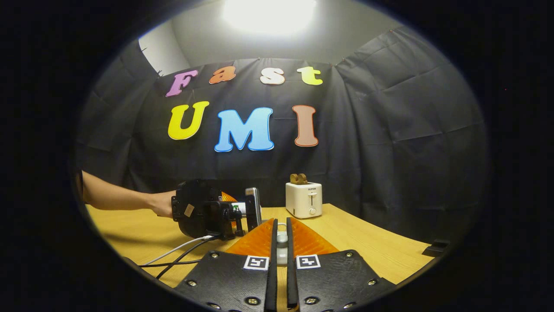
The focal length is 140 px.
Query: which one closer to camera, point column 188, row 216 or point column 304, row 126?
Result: Point column 188, row 216.
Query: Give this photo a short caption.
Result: Gripper at a table with a toaster
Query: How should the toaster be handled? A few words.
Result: Keep it upright; avoid hot slots
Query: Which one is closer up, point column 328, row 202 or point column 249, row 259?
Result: Point column 249, row 259.
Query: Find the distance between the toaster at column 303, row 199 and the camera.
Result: About 20.7 inches.
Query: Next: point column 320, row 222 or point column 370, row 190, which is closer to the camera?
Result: Point column 320, row 222.
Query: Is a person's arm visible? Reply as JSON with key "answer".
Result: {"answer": "yes"}
